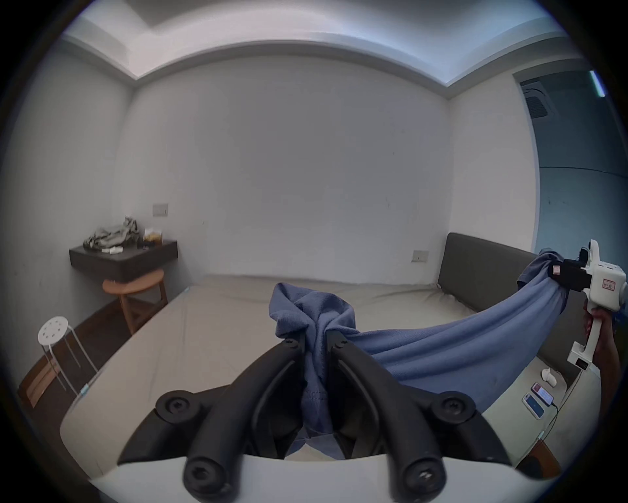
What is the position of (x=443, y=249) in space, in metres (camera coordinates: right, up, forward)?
(1.179, 0.030, 1.444)

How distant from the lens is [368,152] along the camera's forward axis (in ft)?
3.96

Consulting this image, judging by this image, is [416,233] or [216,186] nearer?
[216,186]

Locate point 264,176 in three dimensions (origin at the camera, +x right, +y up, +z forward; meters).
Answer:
(-0.348, 0.527, 1.188)

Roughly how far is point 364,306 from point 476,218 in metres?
1.13

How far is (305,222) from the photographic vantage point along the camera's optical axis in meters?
1.29

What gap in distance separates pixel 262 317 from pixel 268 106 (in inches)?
55.19

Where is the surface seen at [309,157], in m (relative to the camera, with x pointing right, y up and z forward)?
(-0.036, 0.661, 1.183)

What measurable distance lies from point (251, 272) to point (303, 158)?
90.5cm

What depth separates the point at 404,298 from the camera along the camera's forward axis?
1209mm

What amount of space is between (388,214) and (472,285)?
861 mm

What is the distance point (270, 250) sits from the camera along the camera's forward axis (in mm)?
1313

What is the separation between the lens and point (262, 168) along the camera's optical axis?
1173 mm

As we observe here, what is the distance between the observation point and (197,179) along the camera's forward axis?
1142 millimetres

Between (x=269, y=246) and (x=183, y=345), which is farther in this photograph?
(x=269, y=246)

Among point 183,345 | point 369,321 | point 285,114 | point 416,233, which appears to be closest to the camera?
point 183,345

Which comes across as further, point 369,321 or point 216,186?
point 216,186

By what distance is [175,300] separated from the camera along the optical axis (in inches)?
33.70

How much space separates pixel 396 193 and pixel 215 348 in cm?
148.4

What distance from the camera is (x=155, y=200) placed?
3.717ft

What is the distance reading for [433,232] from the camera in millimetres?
1397

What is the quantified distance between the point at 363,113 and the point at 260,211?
1.08m

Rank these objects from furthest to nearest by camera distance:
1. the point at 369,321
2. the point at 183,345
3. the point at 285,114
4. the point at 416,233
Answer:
the point at 416,233
the point at 285,114
the point at 369,321
the point at 183,345
